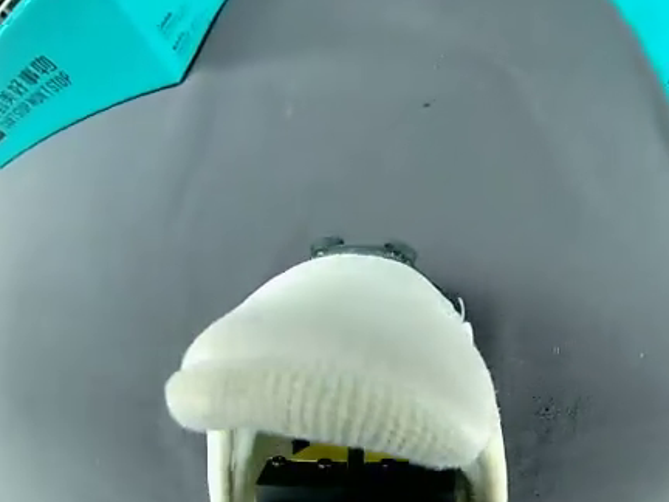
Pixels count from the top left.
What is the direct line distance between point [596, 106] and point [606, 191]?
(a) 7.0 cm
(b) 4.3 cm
(a) 7.0 cm
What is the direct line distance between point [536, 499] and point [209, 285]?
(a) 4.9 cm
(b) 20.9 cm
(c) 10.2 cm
(b) 20.9 cm
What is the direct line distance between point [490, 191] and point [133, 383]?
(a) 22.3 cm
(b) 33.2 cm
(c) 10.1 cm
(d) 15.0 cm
(a) 22.3 cm
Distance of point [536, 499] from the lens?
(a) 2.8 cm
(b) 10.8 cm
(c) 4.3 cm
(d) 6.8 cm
(b) 10.8 cm
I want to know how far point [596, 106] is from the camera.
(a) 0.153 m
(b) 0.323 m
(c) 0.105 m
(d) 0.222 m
(a) 0.153 m
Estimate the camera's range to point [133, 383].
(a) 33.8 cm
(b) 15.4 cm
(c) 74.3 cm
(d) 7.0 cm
(b) 15.4 cm
